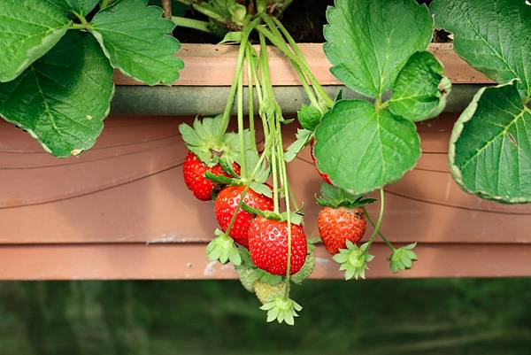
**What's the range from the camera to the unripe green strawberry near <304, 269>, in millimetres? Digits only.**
682

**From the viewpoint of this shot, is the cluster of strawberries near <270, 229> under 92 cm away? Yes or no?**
yes

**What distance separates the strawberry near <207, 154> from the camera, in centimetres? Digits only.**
67.0

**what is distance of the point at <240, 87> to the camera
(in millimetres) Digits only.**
656

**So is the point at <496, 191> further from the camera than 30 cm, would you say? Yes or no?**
yes

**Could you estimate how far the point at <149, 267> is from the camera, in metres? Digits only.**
0.785

